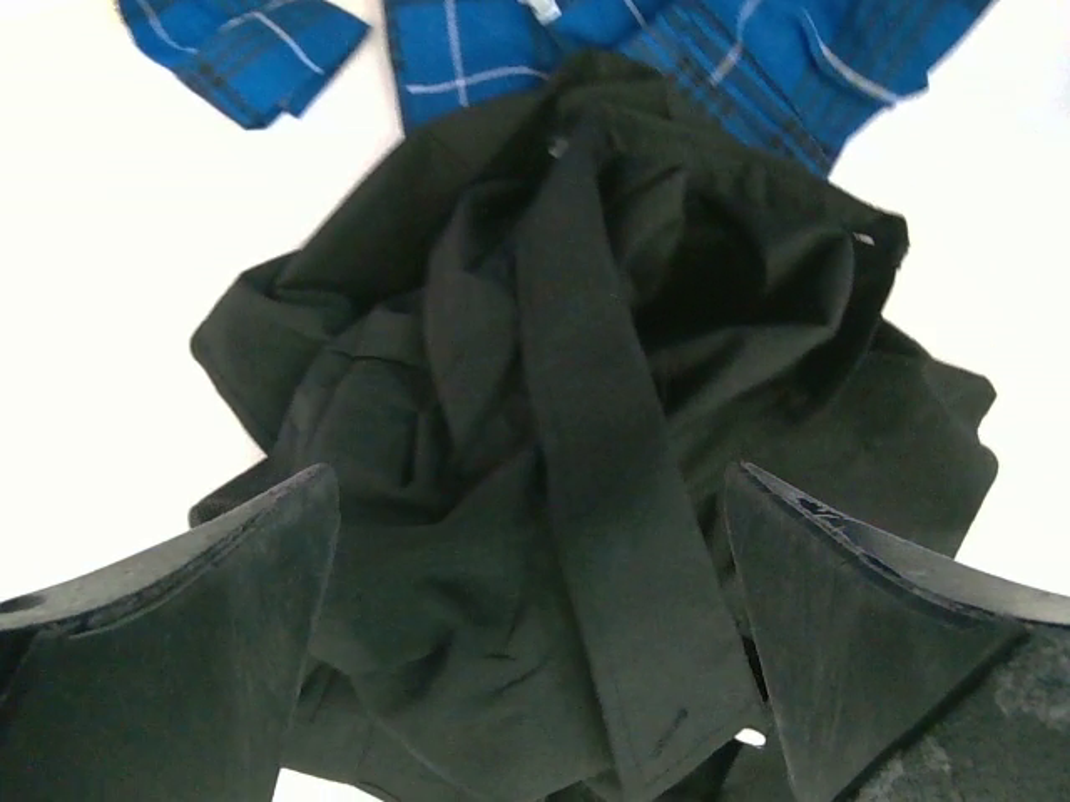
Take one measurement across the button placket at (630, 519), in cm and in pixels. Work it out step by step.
Physical size ~ 20.3 cm
Edges: (543, 187), (695, 764)
Size in the image = sqrt((695 - 543)**2 + (764 - 187)**2) = 597 px
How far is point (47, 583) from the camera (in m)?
0.34
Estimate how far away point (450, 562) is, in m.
0.20
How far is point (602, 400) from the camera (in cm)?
19.0
